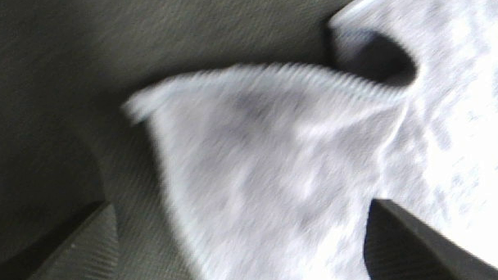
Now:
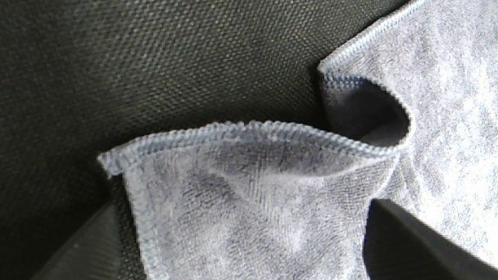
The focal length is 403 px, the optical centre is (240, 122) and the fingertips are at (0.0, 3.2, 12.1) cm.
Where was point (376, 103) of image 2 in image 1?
[386, 55]
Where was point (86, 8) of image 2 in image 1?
out of view
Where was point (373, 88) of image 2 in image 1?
[384, 40]
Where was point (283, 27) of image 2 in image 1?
out of view
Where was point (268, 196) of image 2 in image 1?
[283, 143]
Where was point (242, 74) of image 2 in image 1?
[257, 27]
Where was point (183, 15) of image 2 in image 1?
out of view
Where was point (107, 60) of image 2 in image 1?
[133, 9]
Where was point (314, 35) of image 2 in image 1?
out of view
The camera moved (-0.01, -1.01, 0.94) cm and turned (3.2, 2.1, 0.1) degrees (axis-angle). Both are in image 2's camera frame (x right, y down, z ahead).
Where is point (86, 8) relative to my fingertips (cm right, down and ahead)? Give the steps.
In image 1: out of view, so can't triangulate
Depth by eye ≈ 11.3 cm
Right of the camera = (x - centre x) · depth / focal length = (86 - 240) · 11.3 / 403 = -4.3 cm
Down from the camera = (y - centre y) · depth / focal length = (8 - 122) · 11.3 / 403 = -3.2 cm
From the fingertips = (right, down, depth) - fingertips = (-4.3, -3.2, 11.3) - (0.0, 3.2, 12.1) = (-4.3, -6.4, -0.8) cm
If I closed now, would that point be between the fingertips? no
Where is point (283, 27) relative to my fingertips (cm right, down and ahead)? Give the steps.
In image 1: out of view, so can't triangulate
Depth by eye ≈ 15.1 cm
Right of the camera = (x - centre x) · depth / focal length = (283 - 240) · 15.1 / 403 = 1.6 cm
Down from the camera = (y - centre y) · depth / focal length = (27 - 122) · 15.1 / 403 = -3.6 cm
From the fingertips = (right, down, depth) - fingertips = (1.6, -3.6, 15.1) - (0.0, 3.2, 12.1) = (1.6, -6.8, 3.0) cm
If I closed now, would that point be between the fingertips? no
